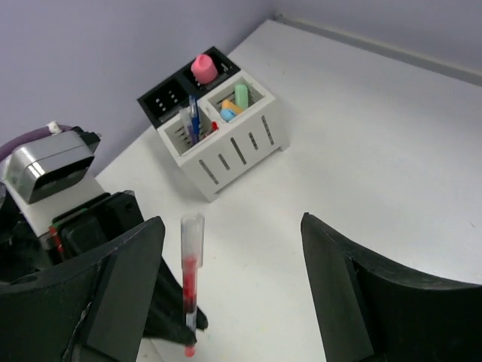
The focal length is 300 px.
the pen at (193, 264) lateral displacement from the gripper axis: Left 1.0 inches.
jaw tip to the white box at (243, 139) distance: 14.3 inches.
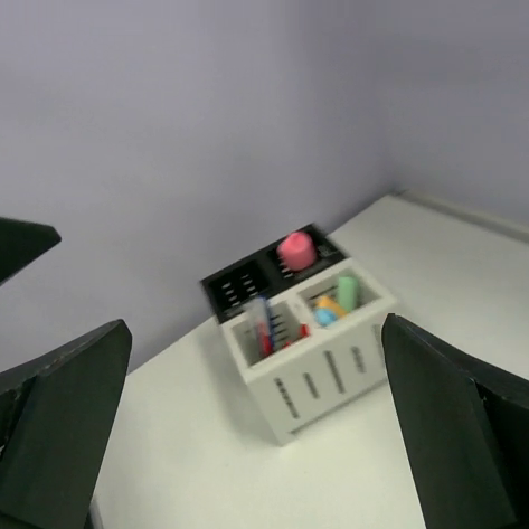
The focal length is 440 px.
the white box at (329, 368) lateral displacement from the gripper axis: Right 2.8 inches.
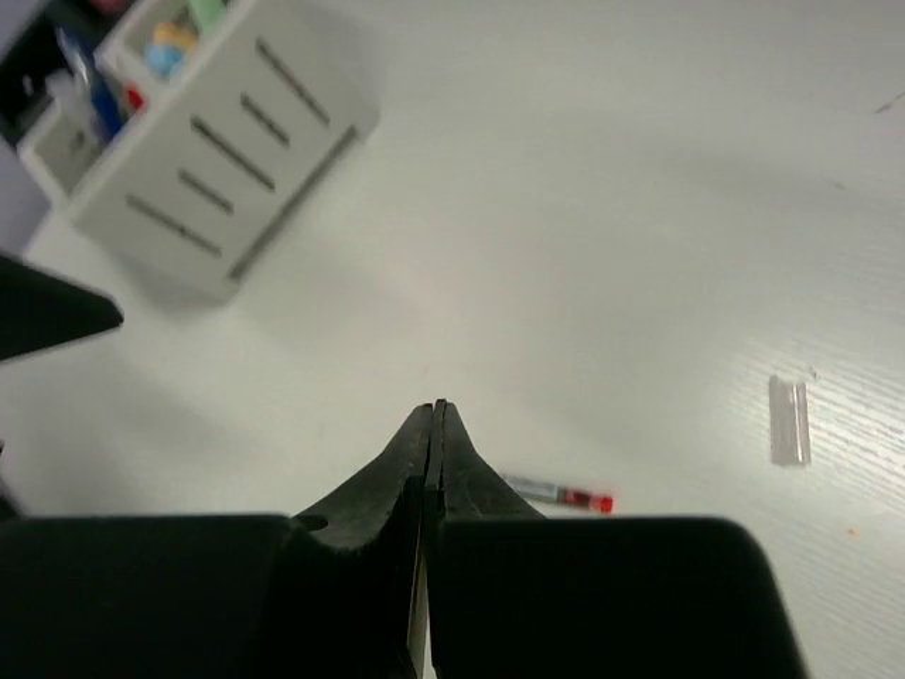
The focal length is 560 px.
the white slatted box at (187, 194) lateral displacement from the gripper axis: Left 6.6 inches.
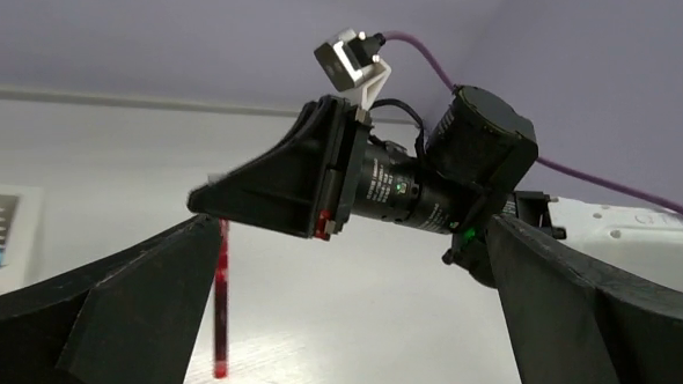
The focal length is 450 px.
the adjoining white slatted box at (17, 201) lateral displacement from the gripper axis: Left 12.7 inches.
